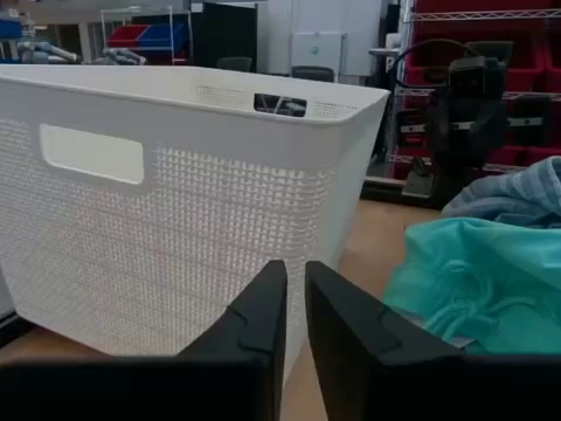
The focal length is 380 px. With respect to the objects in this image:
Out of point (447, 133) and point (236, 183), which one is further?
point (447, 133)

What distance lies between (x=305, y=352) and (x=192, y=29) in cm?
471.0

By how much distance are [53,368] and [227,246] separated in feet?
0.626

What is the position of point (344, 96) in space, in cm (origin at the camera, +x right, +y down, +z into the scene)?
(8.6, -15.4, 51.6)

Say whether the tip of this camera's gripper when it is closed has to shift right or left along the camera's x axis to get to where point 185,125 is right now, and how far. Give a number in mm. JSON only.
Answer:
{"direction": "left", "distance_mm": 57}

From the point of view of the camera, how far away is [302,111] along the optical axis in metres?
0.544

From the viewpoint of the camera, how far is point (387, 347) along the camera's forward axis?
0.061 meters

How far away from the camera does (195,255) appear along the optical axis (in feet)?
0.773

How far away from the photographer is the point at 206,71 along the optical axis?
566 mm

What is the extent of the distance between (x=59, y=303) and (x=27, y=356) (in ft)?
0.227

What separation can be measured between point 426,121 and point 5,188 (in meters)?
0.516

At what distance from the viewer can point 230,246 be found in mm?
223

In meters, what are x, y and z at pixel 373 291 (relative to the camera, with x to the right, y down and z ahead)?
(0.110, 0.096, 0.451)

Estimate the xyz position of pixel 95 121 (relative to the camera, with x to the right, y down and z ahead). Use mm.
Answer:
(-109, -53, 218)

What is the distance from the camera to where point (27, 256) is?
300 mm

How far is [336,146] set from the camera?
7.57 inches

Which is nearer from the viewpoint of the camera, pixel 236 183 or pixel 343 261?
pixel 236 183

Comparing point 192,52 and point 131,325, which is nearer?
point 131,325

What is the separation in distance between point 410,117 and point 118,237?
0.465 metres

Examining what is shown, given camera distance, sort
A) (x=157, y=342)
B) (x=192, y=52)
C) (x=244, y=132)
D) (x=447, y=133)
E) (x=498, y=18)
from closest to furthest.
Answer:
(x=244, y=132) < (x=157, y=342) < (x=447, y=133) < (x=498, y=18) < (x=192, y=52)

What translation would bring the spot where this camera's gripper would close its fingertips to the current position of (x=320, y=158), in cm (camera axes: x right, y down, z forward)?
(1.4, -4.6, 8.2)

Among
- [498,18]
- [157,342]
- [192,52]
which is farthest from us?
[192,52]

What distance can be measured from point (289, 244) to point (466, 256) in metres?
0.210

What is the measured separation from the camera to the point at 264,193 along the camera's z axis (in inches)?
7.96

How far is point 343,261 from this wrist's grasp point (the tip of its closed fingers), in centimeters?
42.6

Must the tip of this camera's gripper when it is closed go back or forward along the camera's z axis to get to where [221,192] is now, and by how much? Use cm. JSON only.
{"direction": "forward", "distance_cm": 10.1}

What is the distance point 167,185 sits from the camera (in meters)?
0.221
